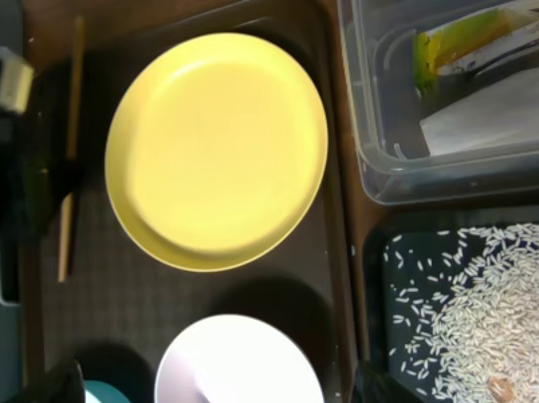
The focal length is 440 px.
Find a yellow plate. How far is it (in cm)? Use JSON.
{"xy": [217, 147], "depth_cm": 35.1}
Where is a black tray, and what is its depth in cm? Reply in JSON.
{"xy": [128, 301], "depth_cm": 37.9}
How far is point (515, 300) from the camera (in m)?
0.266
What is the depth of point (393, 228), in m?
0.297
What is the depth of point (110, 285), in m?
0.387
